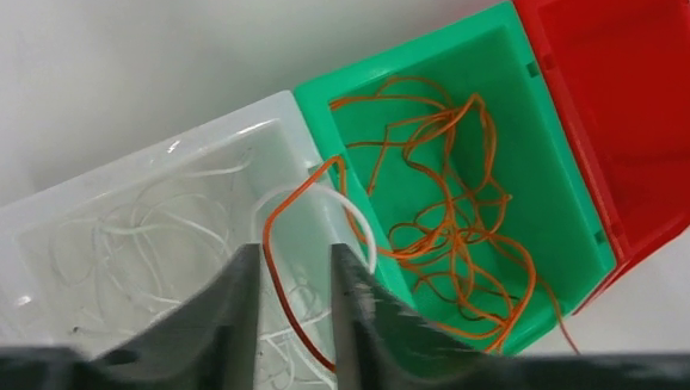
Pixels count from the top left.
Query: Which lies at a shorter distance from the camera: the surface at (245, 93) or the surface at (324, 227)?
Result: The surface at (324, 227)
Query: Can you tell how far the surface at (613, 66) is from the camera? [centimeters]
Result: Roughly 34.2 centimetres
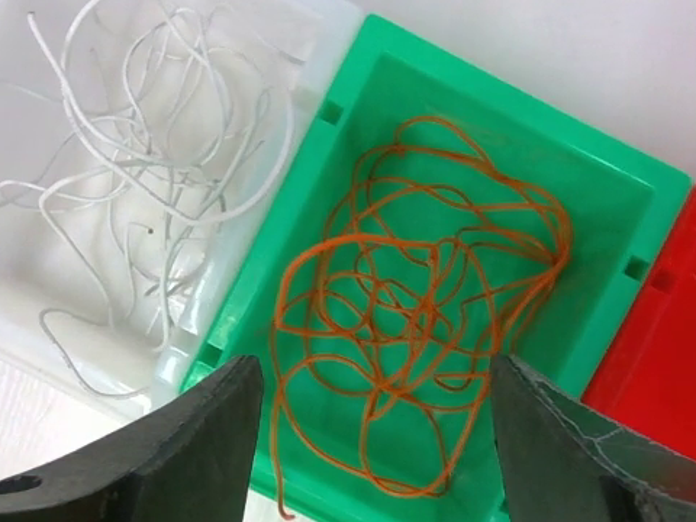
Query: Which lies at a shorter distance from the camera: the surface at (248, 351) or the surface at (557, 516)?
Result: The surface at (557, 516)
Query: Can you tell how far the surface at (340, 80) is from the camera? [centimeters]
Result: Roughly 20.7 centimetres
